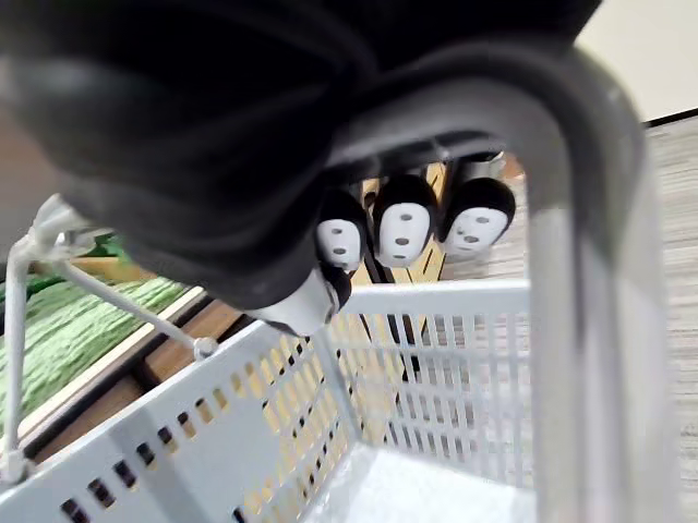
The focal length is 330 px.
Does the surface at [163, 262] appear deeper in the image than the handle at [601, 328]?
yes
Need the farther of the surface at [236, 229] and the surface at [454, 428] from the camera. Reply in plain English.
The surface at [454, 428].
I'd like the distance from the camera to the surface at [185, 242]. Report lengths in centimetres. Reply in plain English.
6.5 cm.
